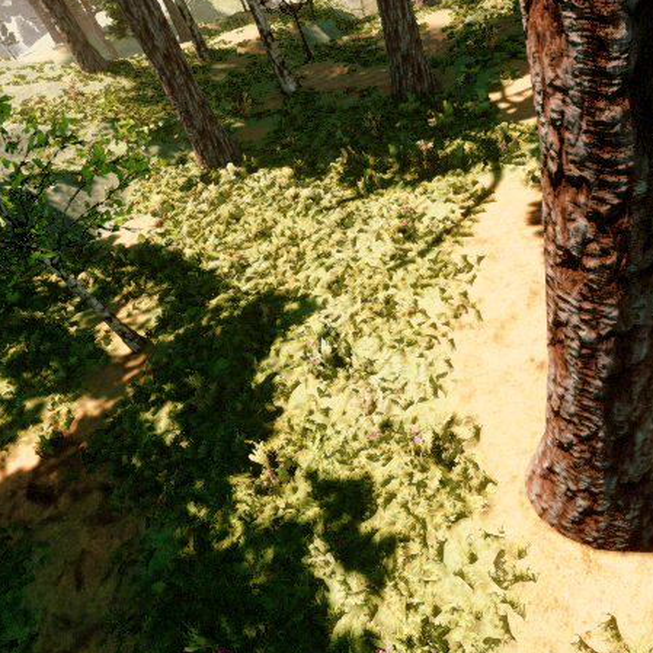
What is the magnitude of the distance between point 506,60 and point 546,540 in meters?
12.2

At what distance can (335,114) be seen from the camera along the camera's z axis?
14446 mm

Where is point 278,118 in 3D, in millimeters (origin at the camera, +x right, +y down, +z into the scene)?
(-1612, -7271, 15853)

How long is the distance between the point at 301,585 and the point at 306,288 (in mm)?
5208

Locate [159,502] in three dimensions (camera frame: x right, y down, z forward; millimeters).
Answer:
(-2326, 2452, 6982)

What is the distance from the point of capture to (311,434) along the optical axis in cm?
677

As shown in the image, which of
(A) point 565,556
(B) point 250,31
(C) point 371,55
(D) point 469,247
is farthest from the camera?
(B) point 250,31

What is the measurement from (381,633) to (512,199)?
7.40m

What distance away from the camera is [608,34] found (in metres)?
1.47

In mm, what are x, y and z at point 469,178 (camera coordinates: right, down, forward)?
(3130, -3257, 9722)

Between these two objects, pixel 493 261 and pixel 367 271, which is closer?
pixel 493 261

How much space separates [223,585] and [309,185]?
9.05 meters

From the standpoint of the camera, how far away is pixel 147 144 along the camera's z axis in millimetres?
15891

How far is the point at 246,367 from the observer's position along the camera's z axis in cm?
830

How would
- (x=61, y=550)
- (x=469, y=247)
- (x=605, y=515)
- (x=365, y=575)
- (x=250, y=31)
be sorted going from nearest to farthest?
(x=605, y=515) < (x=365, y=575) < (x=61, y=550) < (x=469, y=247) < (x=250, y=31)

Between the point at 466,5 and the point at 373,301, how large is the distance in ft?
63.5

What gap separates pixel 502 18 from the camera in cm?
1496

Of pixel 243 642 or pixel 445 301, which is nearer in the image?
pixel 243 642

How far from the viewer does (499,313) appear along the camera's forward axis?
7.05m

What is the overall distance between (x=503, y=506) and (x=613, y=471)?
186cm

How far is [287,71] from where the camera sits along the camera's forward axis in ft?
56.3

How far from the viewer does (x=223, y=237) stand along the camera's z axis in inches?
457

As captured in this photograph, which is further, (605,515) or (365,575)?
(365,575)
